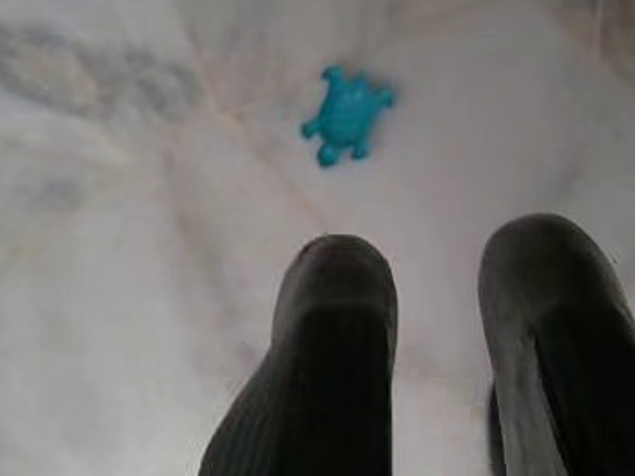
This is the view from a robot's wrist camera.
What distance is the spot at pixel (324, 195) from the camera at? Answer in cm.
70.7 cm
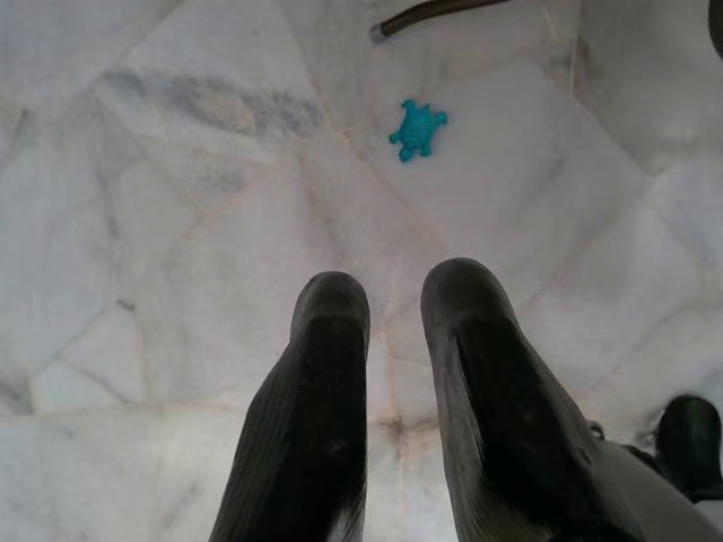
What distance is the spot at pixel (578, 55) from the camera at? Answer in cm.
69.0 cm
